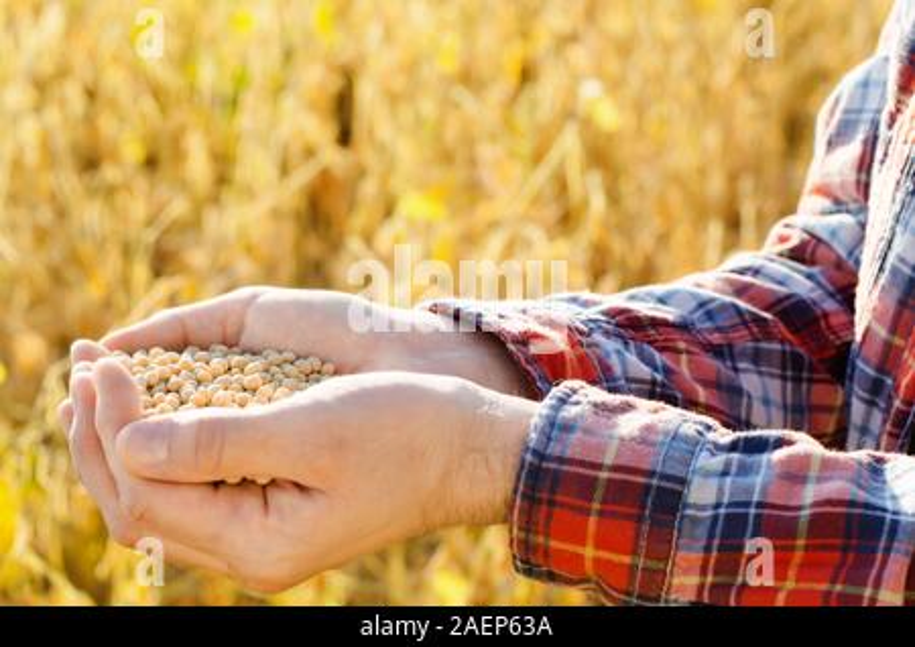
Side to side, the width of the shirt cuff at pixel <602, 493> is about 86 millimetres.
